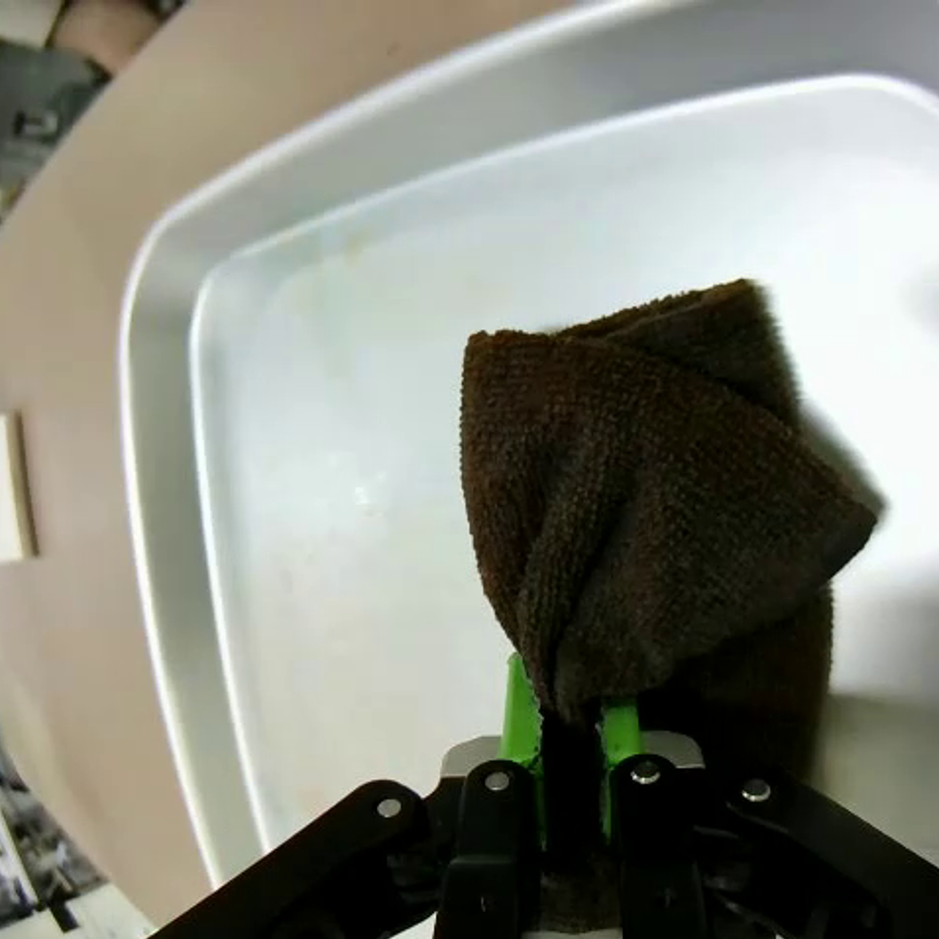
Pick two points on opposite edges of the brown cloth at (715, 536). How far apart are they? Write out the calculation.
True size ~ 7.2 cm
Endpoints: (483, 584), (867, 506)
Size in the image = sqrt((867 - 483)**2 + (584 - 506)**2) = 392 px
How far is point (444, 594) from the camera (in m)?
0.19
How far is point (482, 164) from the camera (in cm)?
16.5
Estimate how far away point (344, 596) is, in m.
0.22
